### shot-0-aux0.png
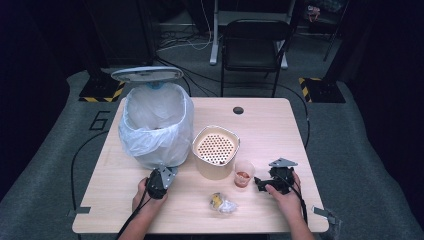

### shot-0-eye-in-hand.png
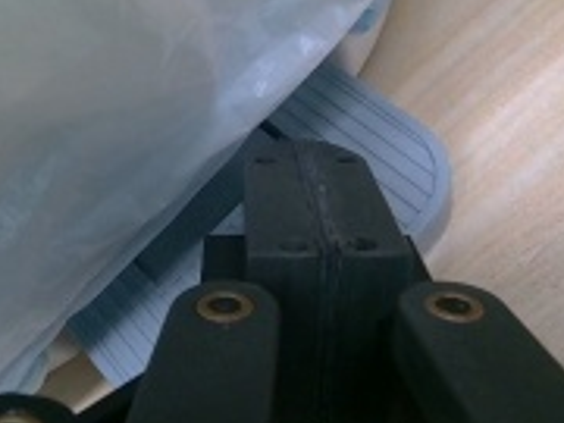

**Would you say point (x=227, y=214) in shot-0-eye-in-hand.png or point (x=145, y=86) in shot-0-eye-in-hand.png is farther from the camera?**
Point (x=227, y=214) in shot-0-eye-in-hand.png

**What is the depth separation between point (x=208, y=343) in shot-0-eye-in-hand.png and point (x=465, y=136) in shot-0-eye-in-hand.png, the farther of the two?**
6.6 cm

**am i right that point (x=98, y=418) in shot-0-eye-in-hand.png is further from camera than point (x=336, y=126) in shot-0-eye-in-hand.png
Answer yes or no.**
No

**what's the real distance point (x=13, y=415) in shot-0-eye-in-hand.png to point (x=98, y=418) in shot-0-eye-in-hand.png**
0.8 cm

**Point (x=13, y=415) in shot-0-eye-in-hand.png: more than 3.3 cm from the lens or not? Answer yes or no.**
Yes

